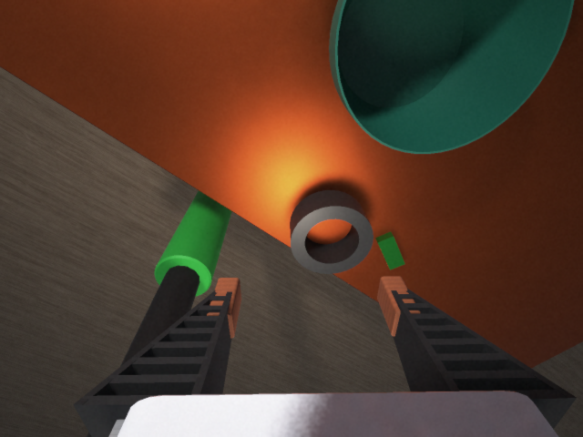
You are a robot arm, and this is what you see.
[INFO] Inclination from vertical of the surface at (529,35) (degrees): 4 deg
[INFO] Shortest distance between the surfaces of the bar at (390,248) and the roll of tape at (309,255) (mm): 25 millimetres
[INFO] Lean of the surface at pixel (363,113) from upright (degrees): 15 deg
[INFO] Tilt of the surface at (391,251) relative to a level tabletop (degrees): 0 deg
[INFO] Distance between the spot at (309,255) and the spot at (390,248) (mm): 137 millimetres
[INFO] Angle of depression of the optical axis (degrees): 59 deg
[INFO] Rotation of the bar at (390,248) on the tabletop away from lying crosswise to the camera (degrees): 62 deg
